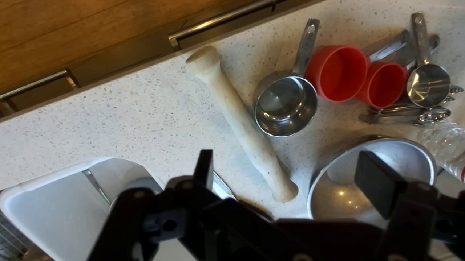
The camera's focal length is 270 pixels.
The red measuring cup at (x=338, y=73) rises five centimetres from the counter.
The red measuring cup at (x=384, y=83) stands five centimetres high.
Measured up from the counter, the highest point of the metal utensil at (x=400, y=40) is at two centimetres.
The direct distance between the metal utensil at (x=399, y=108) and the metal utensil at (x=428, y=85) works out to five centimetres.
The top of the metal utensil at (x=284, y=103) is four centimetres above the counter.
